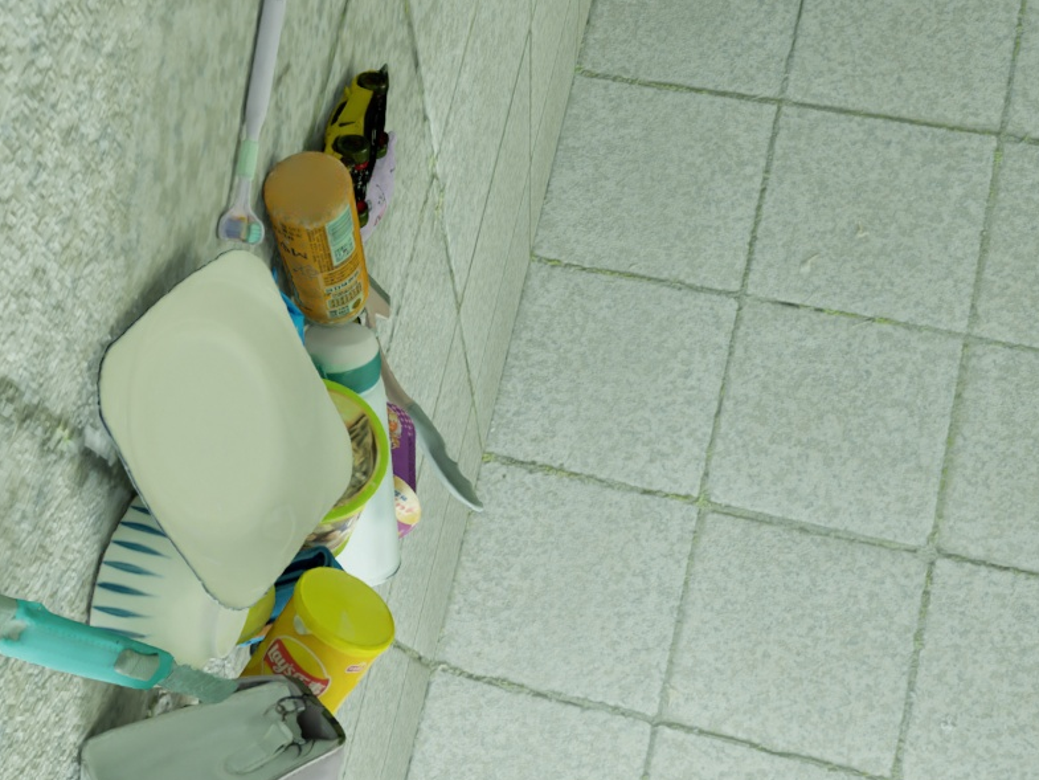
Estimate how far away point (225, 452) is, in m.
0.65
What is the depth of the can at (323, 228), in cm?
84.2
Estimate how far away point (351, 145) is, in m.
0.89
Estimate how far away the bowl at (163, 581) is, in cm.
69.6
